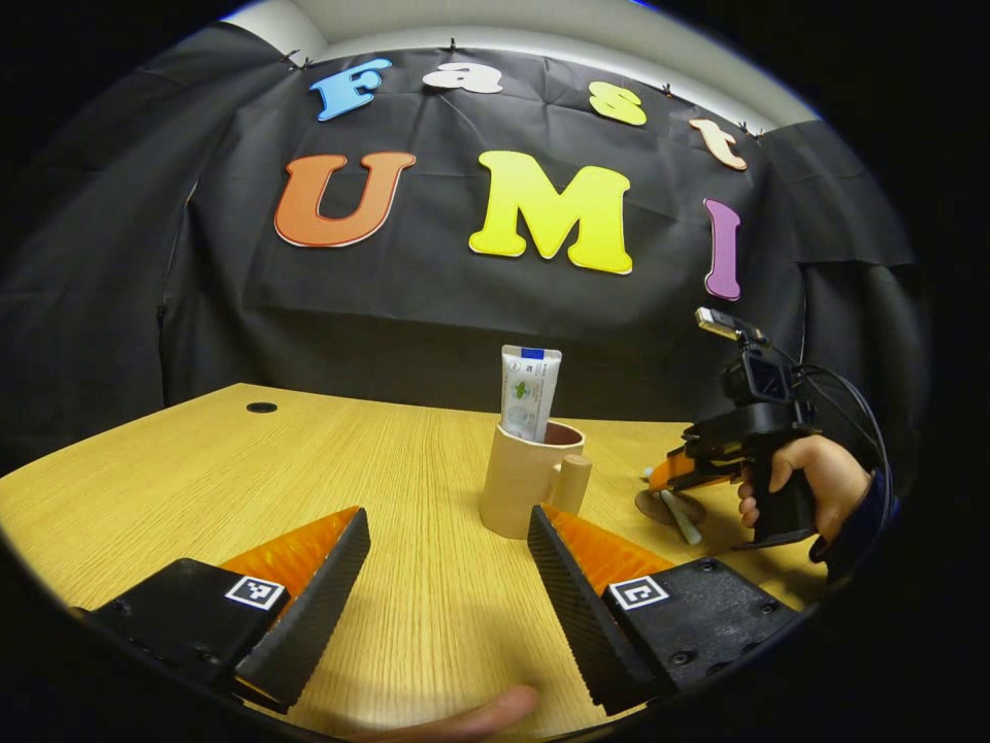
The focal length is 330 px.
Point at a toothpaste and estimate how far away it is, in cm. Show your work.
Position in the image: (529, 364)
Endpoints: (503, 391), (552, 396)
Size in pixels = sqrt((552 - 503)**2 + (396 - 391)**2) = 49 px
True size ~ 3.7 cm
Depth = focal length * true size / size in pixels = 330 * 3.7 / 49 = 24.9 cm
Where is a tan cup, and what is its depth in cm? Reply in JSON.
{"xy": [538, 473], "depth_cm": 23.0}
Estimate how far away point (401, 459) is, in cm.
37.3
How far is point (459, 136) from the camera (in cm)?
54.1
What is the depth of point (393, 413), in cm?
55.7
